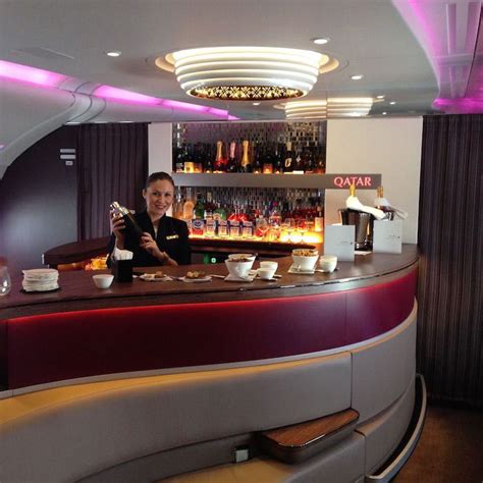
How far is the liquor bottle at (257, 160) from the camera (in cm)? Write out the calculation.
Edge pixels: (257, 143), (257, 172)
Physical size ≈ 27.5 cm
Size in pixels = 172 - 143 = 29 px
Focal length ≈ 590 px
Distance = focal length · physical size / size in pixels = 590 · 27.5 / 29 = 559.5 cm
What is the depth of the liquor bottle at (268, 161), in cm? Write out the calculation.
Edge pixels: (268, 149), (268, 174)
Physical size ≈ 22.7 cm
Size in pixels = 174 - 149 = 25 px
Distance = focal length · physical size / size in pixels = 590 · 22.7 / 25 = 535.7 cm
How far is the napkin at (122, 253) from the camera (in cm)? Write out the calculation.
Edge pixels: (113, 252), (132, 258)
Physical size ≈ 10.4 cm
Size in pixels = √((132 - 113)² + (258 - 252)²) = 20 px
Distance = focal length · physical size / size in pixels = 590 · 10.4 / 20 = 306.8 cm
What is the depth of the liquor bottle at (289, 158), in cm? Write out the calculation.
Edge pixels: (290, 141), (287, 172)
Physical size ≈ 28.4 cm
Size in pixels = √((290 - 287)² + (172 - 141)²) = 31 px
Distance = focal length · physical size / size in pixels = 590 · 28.4 / 31 = 540.5 cm
